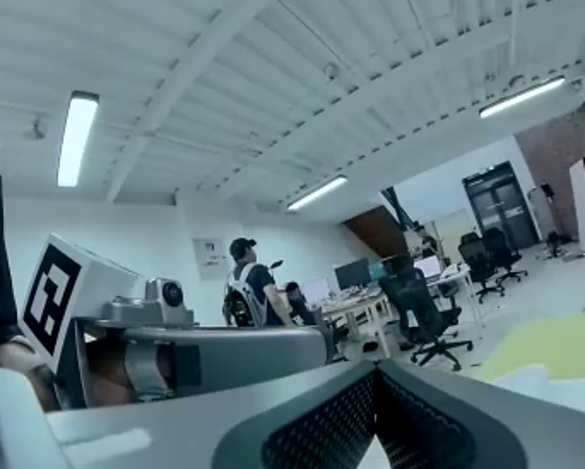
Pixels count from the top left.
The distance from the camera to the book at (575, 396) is 23.1 cm.
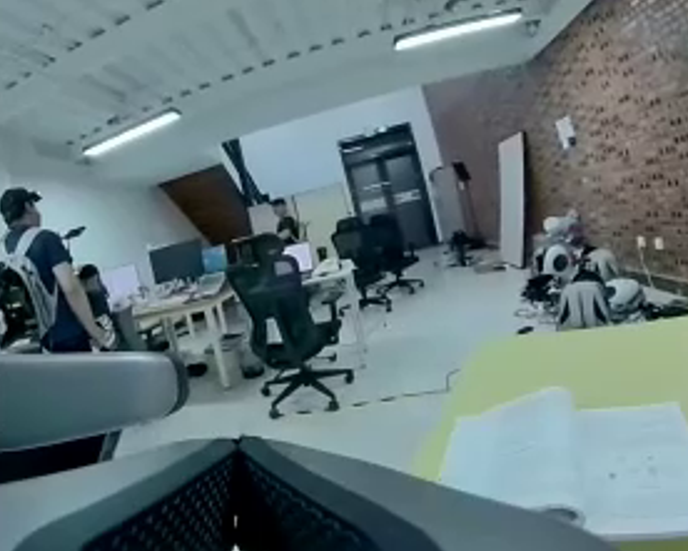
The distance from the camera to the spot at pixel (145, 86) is 317.7 cm.
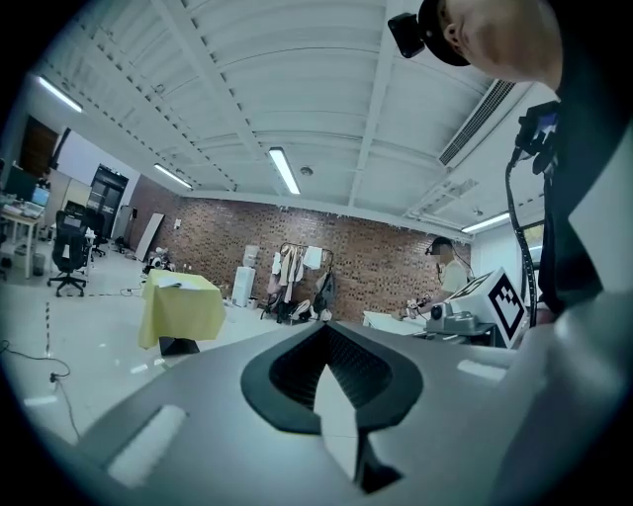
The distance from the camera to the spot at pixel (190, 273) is 337.5 cm.
